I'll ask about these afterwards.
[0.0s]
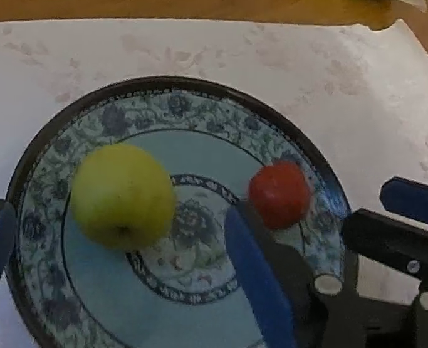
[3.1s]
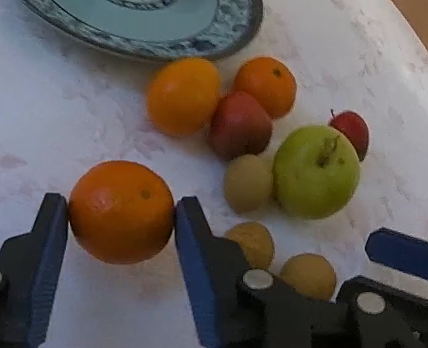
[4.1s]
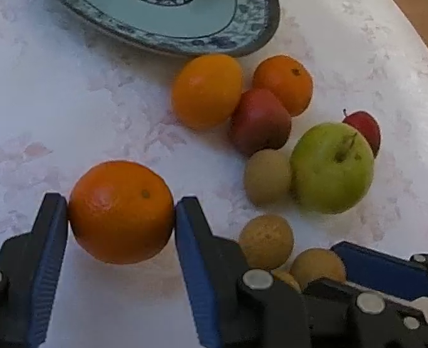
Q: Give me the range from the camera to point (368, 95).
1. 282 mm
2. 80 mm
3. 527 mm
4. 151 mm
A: 1
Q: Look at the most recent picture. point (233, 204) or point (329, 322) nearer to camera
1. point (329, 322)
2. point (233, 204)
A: 1
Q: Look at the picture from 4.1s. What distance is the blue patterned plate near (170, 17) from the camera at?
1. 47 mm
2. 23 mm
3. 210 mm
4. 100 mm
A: 3
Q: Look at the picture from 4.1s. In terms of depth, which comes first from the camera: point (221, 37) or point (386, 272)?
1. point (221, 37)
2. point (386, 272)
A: 2
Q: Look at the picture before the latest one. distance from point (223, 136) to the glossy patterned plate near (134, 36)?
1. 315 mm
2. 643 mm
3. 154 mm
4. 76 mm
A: 4
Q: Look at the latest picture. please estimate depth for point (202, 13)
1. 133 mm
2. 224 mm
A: 2
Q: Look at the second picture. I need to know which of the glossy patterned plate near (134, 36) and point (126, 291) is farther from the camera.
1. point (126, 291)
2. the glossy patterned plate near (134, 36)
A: 2
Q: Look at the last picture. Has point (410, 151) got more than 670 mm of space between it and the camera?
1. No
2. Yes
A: 1
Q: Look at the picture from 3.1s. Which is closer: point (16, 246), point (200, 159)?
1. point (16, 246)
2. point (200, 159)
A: 1
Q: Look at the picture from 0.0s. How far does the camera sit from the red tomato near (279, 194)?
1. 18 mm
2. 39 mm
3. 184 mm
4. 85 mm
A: 3
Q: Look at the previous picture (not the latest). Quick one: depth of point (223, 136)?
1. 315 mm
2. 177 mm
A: 2
